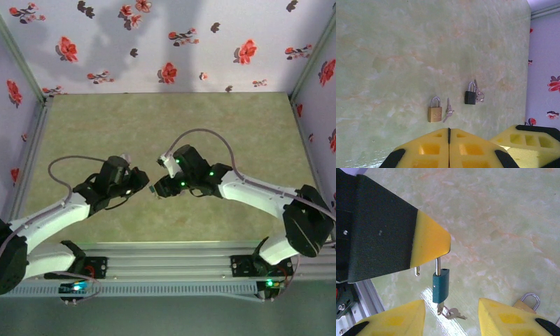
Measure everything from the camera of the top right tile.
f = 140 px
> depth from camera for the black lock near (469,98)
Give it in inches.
11.6 inches
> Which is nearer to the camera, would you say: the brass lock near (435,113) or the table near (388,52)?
The table
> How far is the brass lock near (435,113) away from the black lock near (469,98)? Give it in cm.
9.8 centimetres
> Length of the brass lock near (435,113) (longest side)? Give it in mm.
42 millimetres
